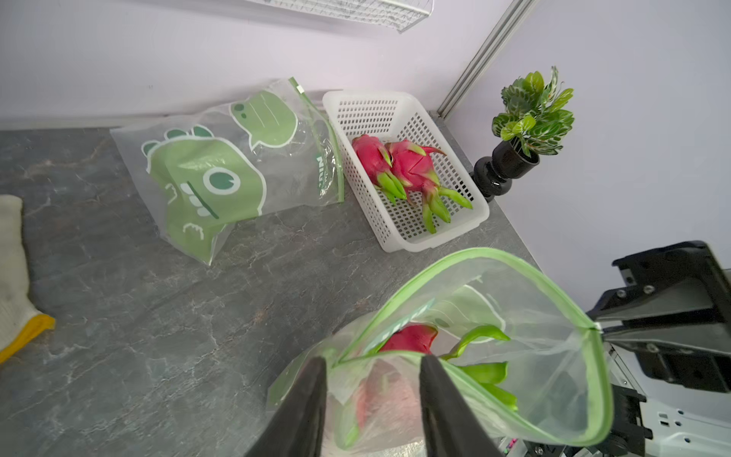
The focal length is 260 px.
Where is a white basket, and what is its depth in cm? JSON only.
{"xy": [384, 115], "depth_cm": 63.3}
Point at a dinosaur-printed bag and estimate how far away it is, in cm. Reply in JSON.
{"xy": [234, 162], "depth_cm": 37.1}
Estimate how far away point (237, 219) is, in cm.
34.9
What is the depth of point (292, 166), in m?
0.437
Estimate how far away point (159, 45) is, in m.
0.404
